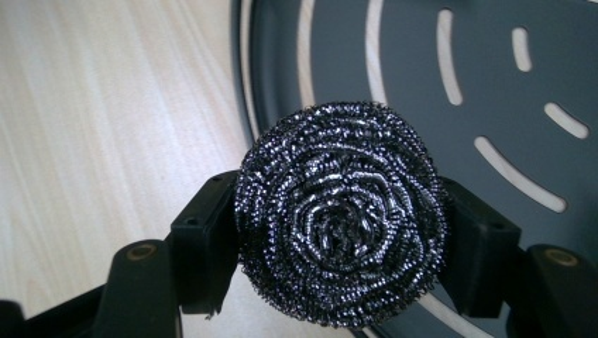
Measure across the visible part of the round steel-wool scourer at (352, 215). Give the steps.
Real size ≈ 4.6 cm
Opposite edges: (236, 215), (443, 215)
Apparent size = 443 - 236 = 207 px
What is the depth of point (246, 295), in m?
0.175
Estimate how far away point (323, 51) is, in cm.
18.0
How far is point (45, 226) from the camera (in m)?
0.193
